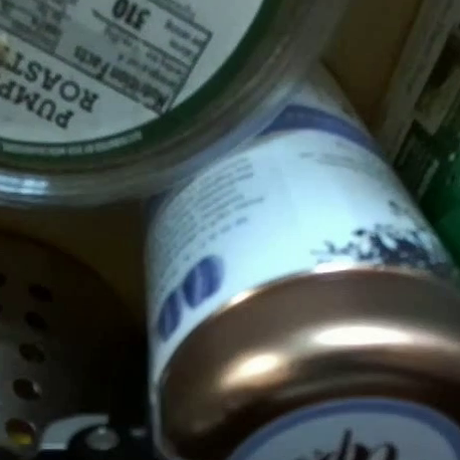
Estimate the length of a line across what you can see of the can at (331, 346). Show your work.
Real size ≈ 5.9 cm
Edges: (165, 457), (452, 266)
Size in the image = √((452 - 165)² + (457 - 266)²) = 345 px
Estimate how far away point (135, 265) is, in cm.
25.9
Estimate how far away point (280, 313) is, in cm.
11.5
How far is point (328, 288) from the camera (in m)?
0.117
